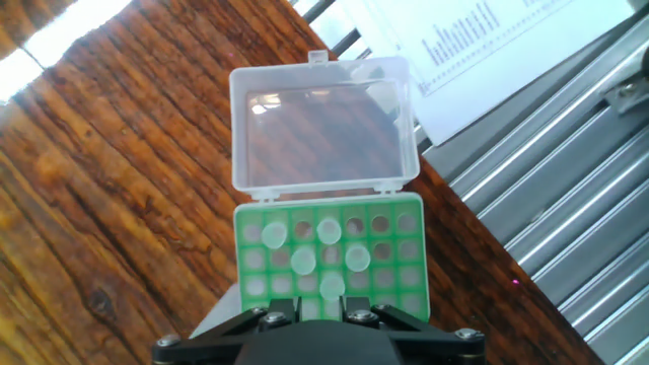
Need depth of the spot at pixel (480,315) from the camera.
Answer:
43.5 cm or so.
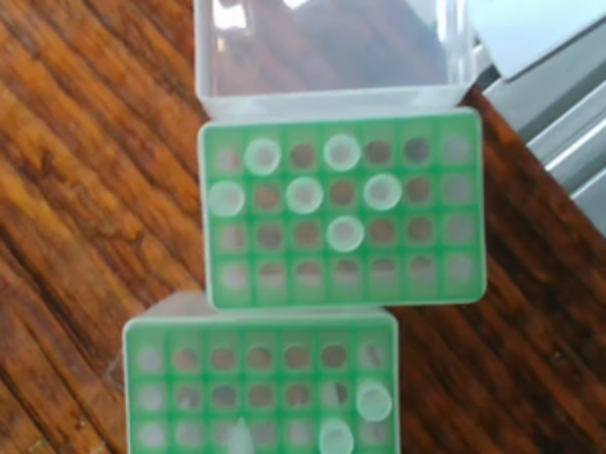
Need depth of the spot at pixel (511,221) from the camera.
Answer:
54.1 cm or so.
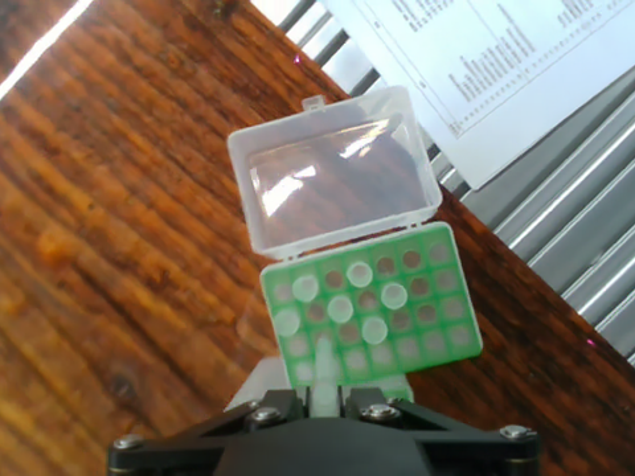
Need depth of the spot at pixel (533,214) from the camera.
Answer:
49.9 cm or so.
